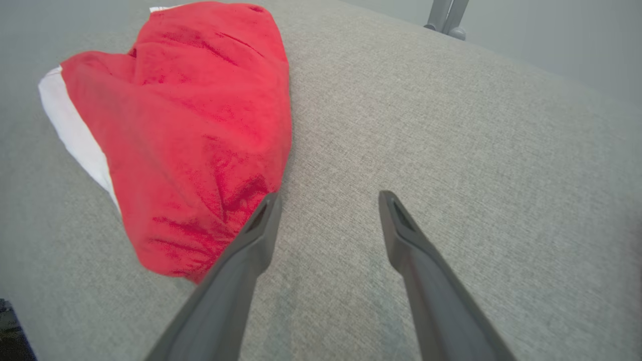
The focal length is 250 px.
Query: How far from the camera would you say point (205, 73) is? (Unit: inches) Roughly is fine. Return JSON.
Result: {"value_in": 7}
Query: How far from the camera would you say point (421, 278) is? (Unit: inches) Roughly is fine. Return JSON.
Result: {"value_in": 3}
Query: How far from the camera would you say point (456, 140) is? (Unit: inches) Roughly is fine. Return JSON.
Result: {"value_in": 7}
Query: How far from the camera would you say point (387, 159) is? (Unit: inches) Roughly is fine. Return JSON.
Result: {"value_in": 7}
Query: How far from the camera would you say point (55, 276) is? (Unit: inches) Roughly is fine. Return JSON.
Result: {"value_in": 6}
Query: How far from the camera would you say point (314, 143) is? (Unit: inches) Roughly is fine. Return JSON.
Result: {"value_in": 7}
